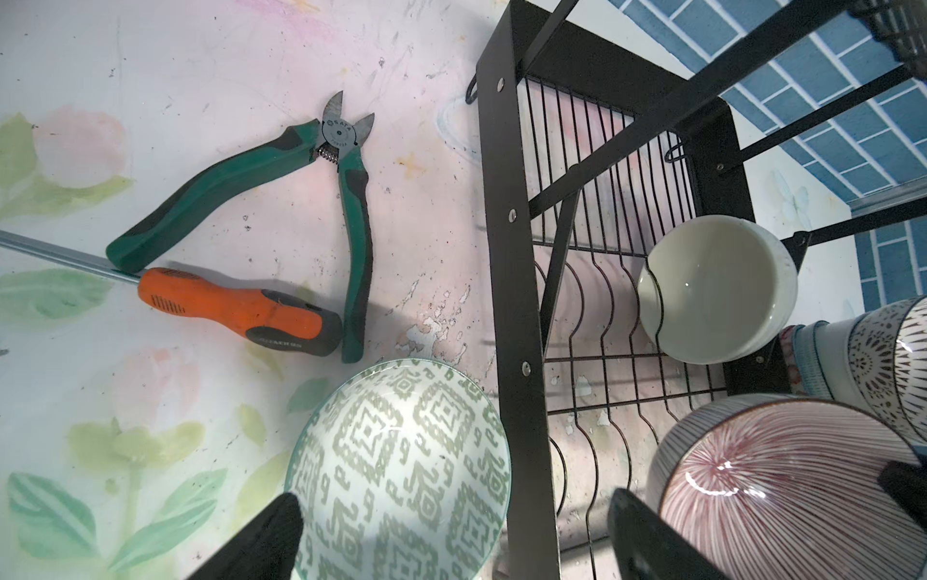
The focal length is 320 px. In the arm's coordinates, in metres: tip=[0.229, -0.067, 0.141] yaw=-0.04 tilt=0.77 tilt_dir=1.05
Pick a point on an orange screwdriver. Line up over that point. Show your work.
Orange screwdriver: at (226, 303)
Where the gripper would land: (366, 443)
Offset right in the picture ~ -0.080 m
Offset up in the picture ~ 0.074 m
Picture right, in the arm's axes = (cos(yaw), sin(yaw)) = (cos(-0.04), sin(-0.04)) = (0.999, -0.040)
Picture up, in the arm's axes = (-sin(yaw), cos(yaw)) = (0.040, 0.999)
Move = offset right * picture right + offset up * picture up = -0.080 * (0.999, -0.040) + 0.074 * (0.040, 0.999) = (-0.077, 0.077) m
New position = tip + move = (0.229, -0.067) + (-0.077, 0.077) = (0.152, 0.010) m
Distance to move = sqrt((-0.077)**2 + 0.077**2) = 0.109 m
Lined up before moving (within 0.02 m)? 0.109 >= 0.02, so no
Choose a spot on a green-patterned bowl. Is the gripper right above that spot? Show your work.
Green-patterned bowl: at (401, 467)
Where the gripper would land: (366, 443)
Offset right in the picture ~ 0.024 m
Offset up in the picture ~ -0.015 m
Picture right, in the arm's axes = (cos(yaw), sin(yaw)) = (cos(-0.04), sin(-0.04)) = (0.999, -0.040)
Picture up, in the arm's axes = (-sin(yaw), cos(yaw)) = (0.040, 0.999)
Move = offset right * picture right + offset up * picture up = 0.024 * (0.999, -0.040) + (-0.015) * (0.040, 0.999) = (0.023, -0.016) m
New position = tip + move = (0.229, -0.067) + (0.023, -0.016) = (0.252, -0.083) m
Distance to move = sqrt(0.023**2 + (-0.016)**2) = 0.028 m
Lined up (within 0.02 m)? 0.028 >= 0.02, so no
